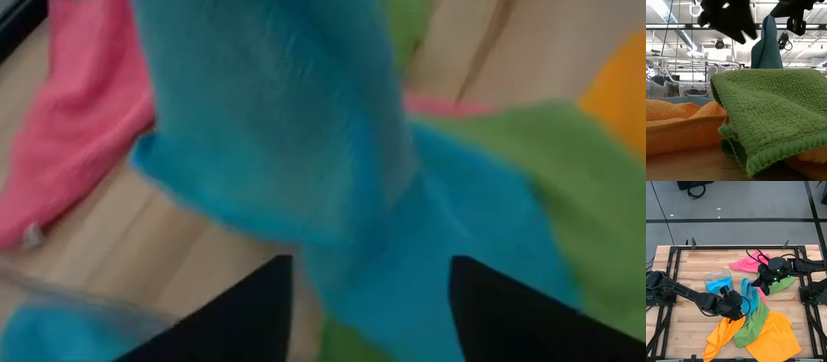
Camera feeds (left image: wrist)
depth at pixel 79,59: 0.39 m
depth at pixel 532,213: 0.22 m
depth at pixel 127,131: 0.34 m
depth at pixel 52,20: 0.42 m
depth at pixel 84,280: 0.30 m
depth at pixel 141,88: 0.36 m
pixel 521,104 distance from lens: 0.31 m
